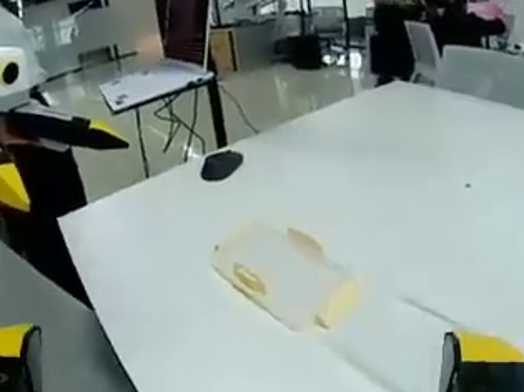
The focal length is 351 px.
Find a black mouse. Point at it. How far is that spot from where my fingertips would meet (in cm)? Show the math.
Where the fingertips would meet: at (263, 304), depth ≈ 12.8 cm
Black mouse: at (222, 165), depth ≈ 69.7 cm
Forward = object depth - fingertip depth = 69.7 - 12.8 = 56.9 cm
Right of the fingertips ≈ -3.6 cm
Down from the fingertips ≈ -4.9 cm
Straight-line distance = √(forward² + right² + down²) = √(56.9² + (-3.6)² + (-4.9)²) = 57.2 cm
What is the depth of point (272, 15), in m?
5.250
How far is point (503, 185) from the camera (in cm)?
50.6
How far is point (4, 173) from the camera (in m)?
0.242
